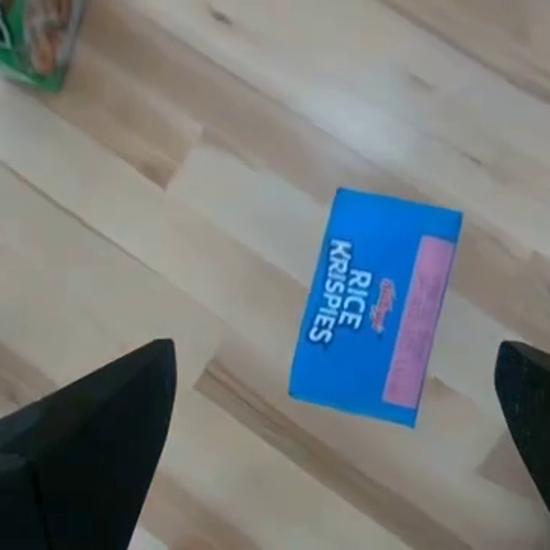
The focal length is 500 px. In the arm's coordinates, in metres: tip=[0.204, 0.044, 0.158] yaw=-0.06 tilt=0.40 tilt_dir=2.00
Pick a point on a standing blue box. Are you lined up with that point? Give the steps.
Standing blue box: at (376, 306)
Where the gripper would land: (357, 337)
Offset right in the picture ≈ 0.005 m
Offset up in the picture ≈ 0.010 m
Picture right, in the arm's axes = (cos(yaw), sin(yaw)) = (cos(-0.06), sin(-0.06)) = (0.998, -0.060)
Picture up, in the arm's axes = (-sin(yaw), cos(yaw)) = (0.060, 0.998)
Move = offset right × picture right + offset up × picture up = 0.005 × (0.998, -0.060) + 0.010 × (0.060, 0.998) = (0.006, 0.010) m
Target = tip + move = (0.204, 0.044) + (0.006, 0.010) = (0.210, 0.054) m
Length of the move = √(0.006² + 0.010²) = 0.012 m
Lined up (within 0.02 m)? 0.012 < 0.02, so yes
